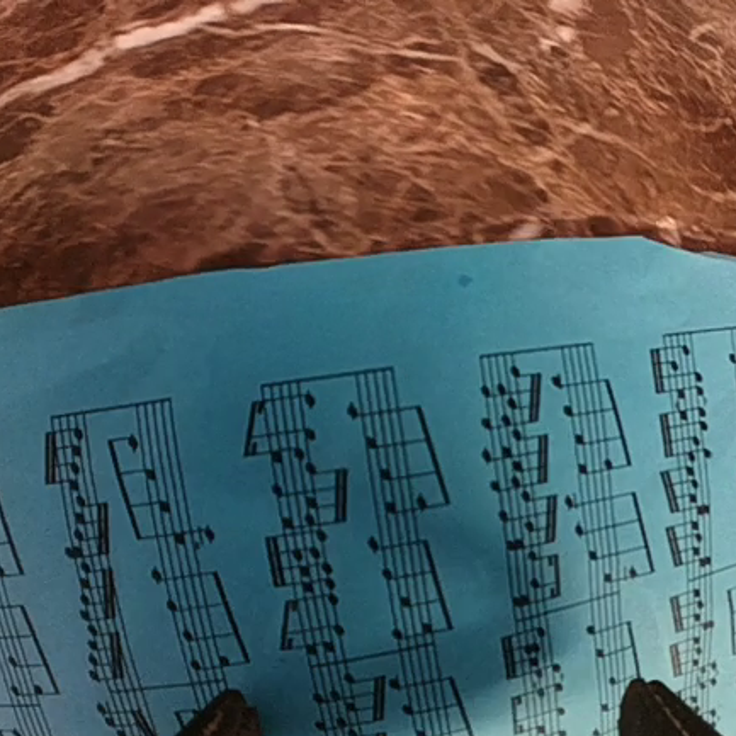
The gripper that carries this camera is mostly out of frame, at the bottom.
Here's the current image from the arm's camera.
Query: How far to go forward till I'm level with the sheet at (410, 476)? Answer in cm. Roughly is fine.
Result: 3 centimetres
Query: Estimate the vertical offset, in the gripper's own frame, from the end-effector axis to the sheet at (410, 476). Answer in cm. Roughly is fine.
Result: 3 centimetres up
